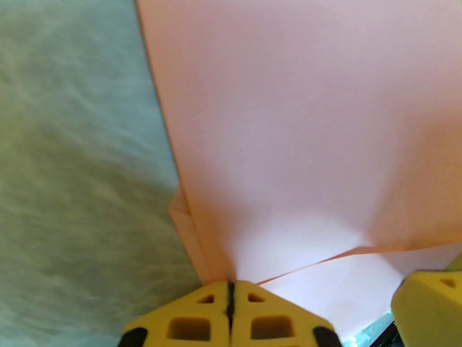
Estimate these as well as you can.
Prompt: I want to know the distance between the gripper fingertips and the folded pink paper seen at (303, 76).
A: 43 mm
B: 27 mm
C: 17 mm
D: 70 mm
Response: D

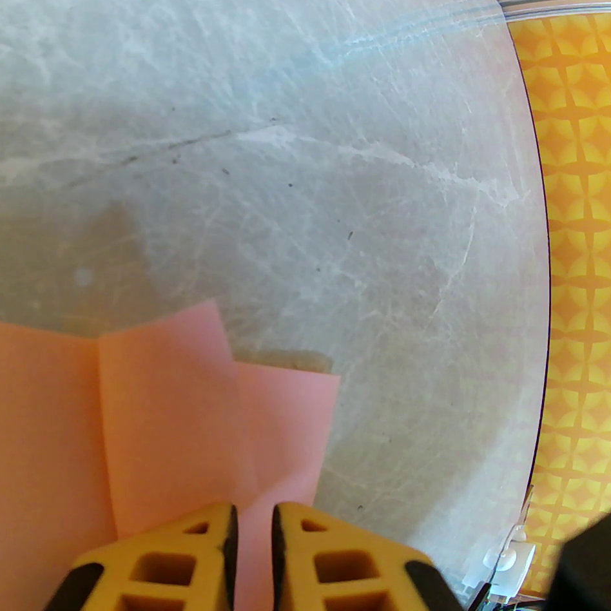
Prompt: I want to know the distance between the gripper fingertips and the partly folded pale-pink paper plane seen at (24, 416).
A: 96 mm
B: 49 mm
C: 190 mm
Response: B

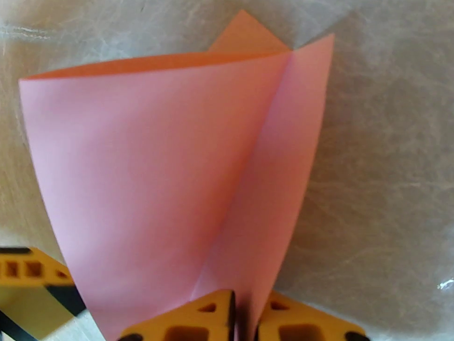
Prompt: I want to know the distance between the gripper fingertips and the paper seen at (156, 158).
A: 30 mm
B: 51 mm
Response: B

